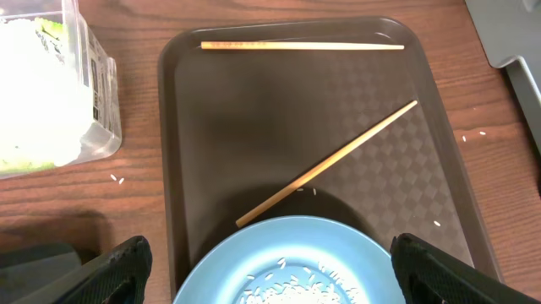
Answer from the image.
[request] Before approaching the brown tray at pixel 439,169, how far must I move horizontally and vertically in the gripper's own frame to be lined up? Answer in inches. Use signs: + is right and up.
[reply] 7.1, -2.9
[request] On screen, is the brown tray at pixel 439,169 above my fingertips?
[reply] yes
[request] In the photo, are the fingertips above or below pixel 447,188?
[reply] below
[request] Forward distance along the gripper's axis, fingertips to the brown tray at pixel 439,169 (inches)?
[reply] 7.4
